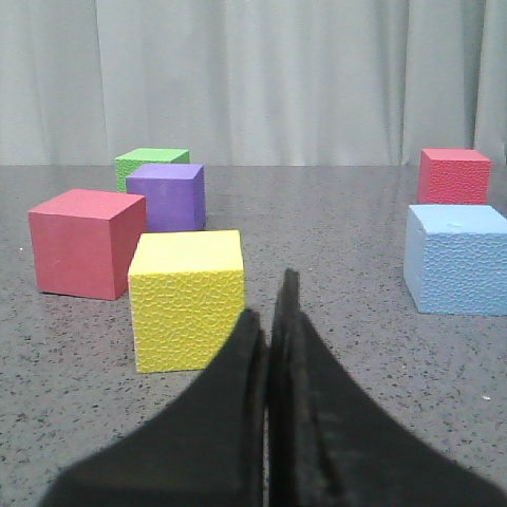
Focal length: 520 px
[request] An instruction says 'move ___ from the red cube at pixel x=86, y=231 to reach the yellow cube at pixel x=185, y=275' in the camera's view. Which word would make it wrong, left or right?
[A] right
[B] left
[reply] B
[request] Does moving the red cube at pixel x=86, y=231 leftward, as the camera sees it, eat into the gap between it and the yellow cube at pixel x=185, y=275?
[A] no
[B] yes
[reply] A
